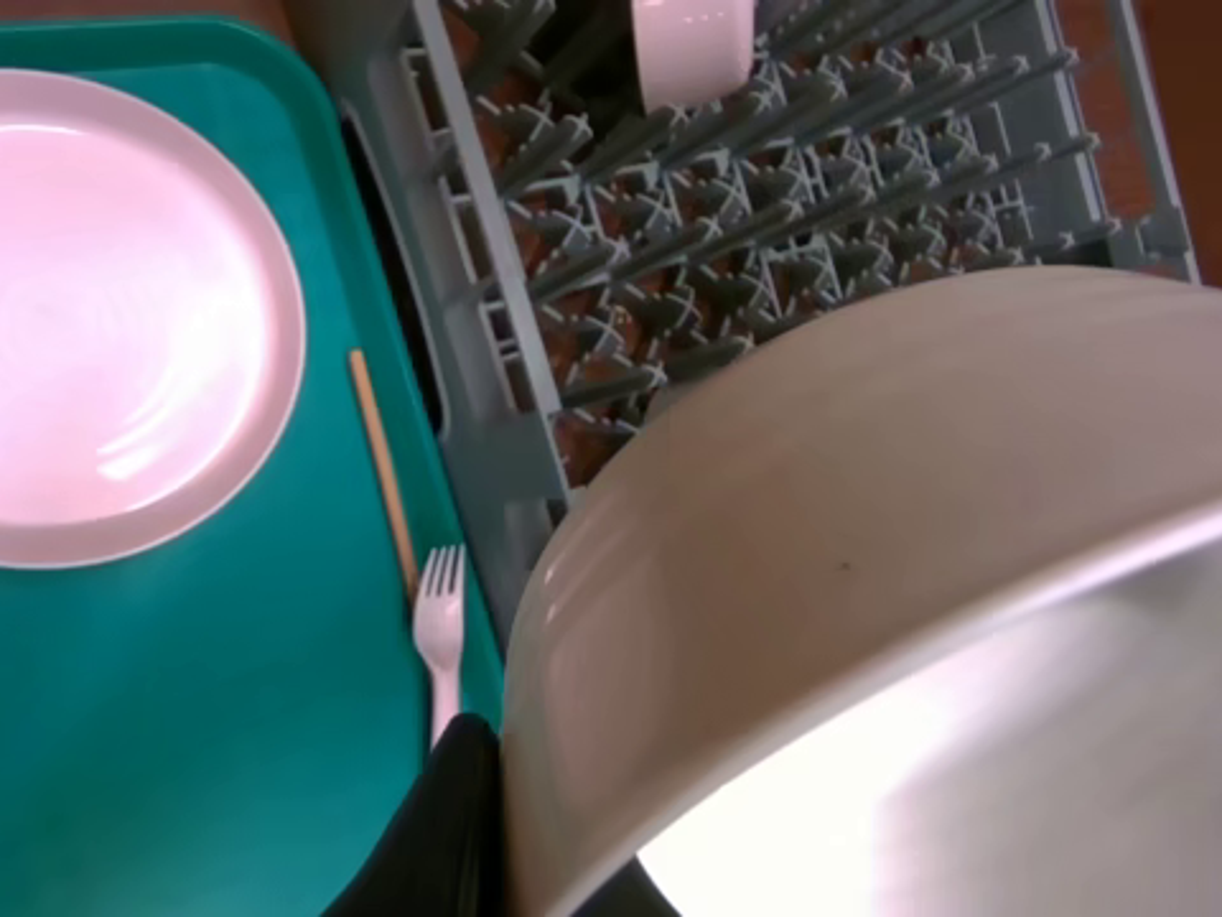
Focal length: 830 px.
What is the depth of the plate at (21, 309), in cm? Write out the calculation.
Real span ≈ 18.4 cm
Edge pixels: (16, 72), (16, 566)
Span in pixels = 566 − 72 = 494 px
Depth = focal length × real span ÷ span in pixels = 830 × 18.4 ÷ 494 = 30.9 cm
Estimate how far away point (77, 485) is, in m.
0.318
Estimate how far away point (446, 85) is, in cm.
29.6
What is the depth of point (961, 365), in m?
0.072
